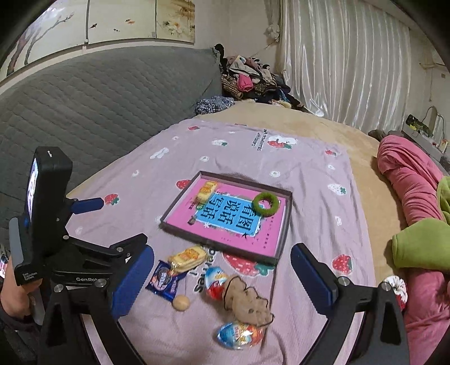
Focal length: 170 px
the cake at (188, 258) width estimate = 0.042 m
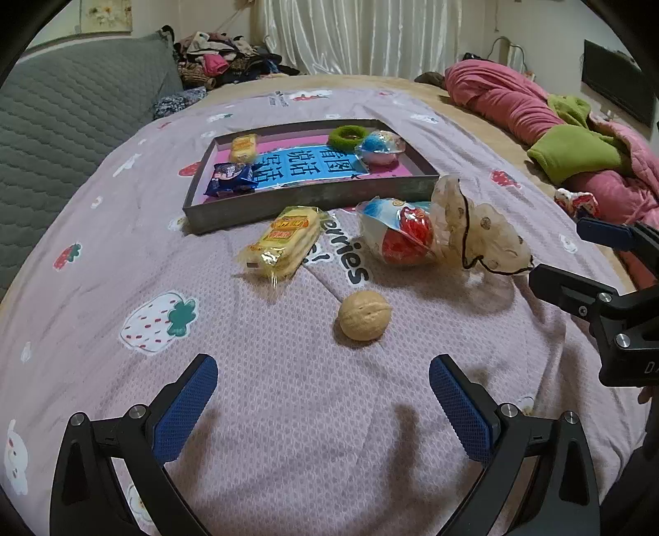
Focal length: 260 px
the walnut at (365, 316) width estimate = 0.033 m
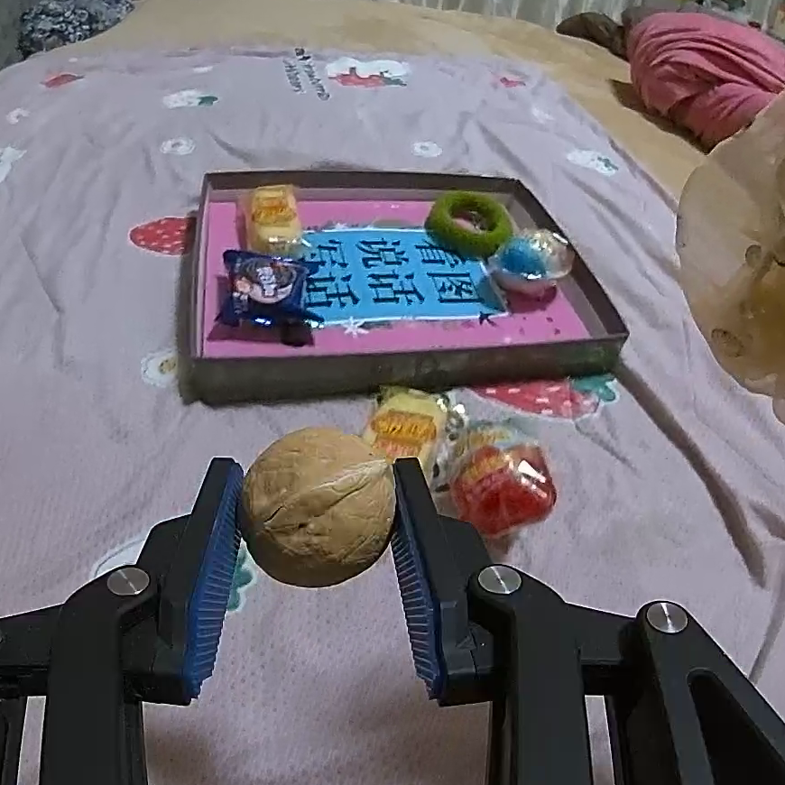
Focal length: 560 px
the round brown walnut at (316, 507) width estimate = 0.029 m
